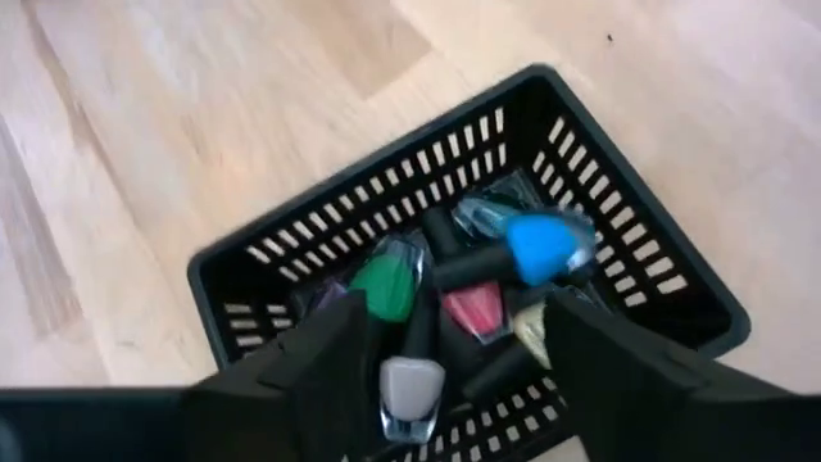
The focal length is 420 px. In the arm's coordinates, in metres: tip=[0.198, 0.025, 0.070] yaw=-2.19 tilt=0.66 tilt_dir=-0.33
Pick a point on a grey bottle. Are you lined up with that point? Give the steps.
Grey bottle: pixel (411, 384)
Where the gripper would land, going straight down: (471, 319)
Gap right in the picture ≈ -0.024 m
Gap up in the picture ≈ -0.026 m
Picture right, in the arm's axes = (cos(yaw), sin(yaw)) = (cos(-2.19), sin(-2.19)) = (-0.580, -0.814)
Picture up, in the arm's axes = (-sin(yaw), cos(yaw)) = (0.814, -0.580)
Move = gap right × picture right + gap up × picture up = -0.024 × (-0.580, -0.814) + (-0.026) × (0.814, -0.580) = (-0.007, 0.035) m
Goal = tip + move = (0.198, 0.025) + (-0.007, 0.035) = (0.191, 0.060) m
Length of the move = √((-0.007)² + 0.035²) = 0.036 m
Lined up (within 0.02 m)? 0.036 ≥ 0.02, so no
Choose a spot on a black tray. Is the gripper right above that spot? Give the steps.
Black tray: pixel (321, 257)
Where the gripper would land, going straight down: (471, 319)
Gap right in the picture ≈ -0.062 m
Gap up in the picture ≈ 0.026 m
Picture right, in the arm's axes = (cos(yaw), sin(yaw)) = (cos(-2.19), sin(-2.19)) = (-0.580, -0.814)
Picture up, in the arm's axes = (-sin(yaw), cos(yaw)) = (0.814, -0.580)
Move = gap right × picture right + gap up × picture up = -0.062 × (-0.580, -0.814) + 0.026 × (0.814, -0.580) = (0.057, 0.035) m
Goal = tip + move = (0.198, 0.025) + (0.057, 0.035) = (0.255, 0.060) m
Length of the move = √(0.057² + 0.035²) = 0.067 m
Lined up (within 0.02 m)? 0.067 ≥ 0.02, so no
